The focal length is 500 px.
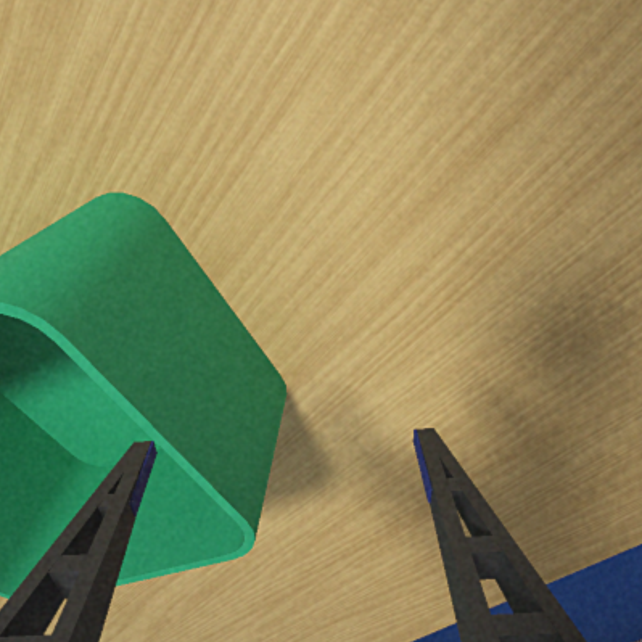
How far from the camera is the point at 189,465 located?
0.167 m

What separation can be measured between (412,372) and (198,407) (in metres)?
0.108

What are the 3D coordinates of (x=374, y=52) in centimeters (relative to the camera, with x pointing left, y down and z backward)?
(-1.8, -8.9, -16.8)

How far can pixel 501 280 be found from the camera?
0.210m

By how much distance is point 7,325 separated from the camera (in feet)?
0.803

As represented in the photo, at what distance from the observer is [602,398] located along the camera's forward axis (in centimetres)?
24.0

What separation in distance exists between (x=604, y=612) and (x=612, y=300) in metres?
2.074

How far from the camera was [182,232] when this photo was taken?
21.1 centimetres

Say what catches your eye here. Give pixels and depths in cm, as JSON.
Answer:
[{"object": "bin", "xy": [44, 432], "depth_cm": 28.7}]

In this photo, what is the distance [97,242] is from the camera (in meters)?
0.171

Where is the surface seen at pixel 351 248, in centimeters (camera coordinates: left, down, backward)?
(-1.3, -3.0, -20.8)

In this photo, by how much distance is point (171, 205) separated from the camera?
0.671 ft

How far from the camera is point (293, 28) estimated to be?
16.6cm

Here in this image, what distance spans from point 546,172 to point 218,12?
12.6cm

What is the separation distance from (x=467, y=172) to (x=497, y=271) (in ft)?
0.146
